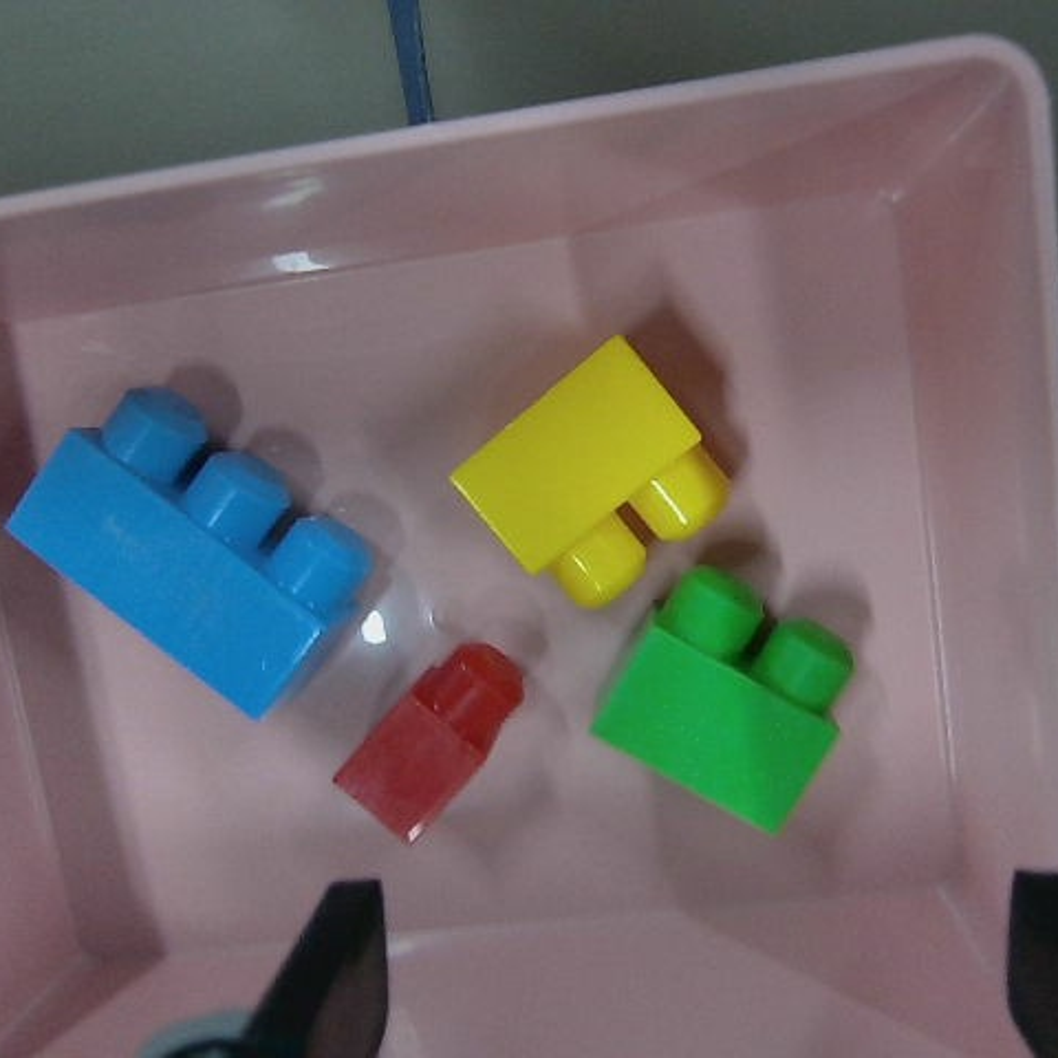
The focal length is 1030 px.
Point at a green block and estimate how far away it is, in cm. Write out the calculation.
Position in the image: (726, 717)
Edge pixels: (637, 643), (827, 748)
Apparent span = sqrt((827 - 637)^2 + (748 - 643)^2) = 217 px
Actual span: about 6.1 cm
Depth = focal length * actual span / apparent span = 1030 * 6.1 / 217 = 29.0 cm
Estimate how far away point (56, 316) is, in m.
0.320
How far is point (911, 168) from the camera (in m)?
0.273
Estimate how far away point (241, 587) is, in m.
0.293
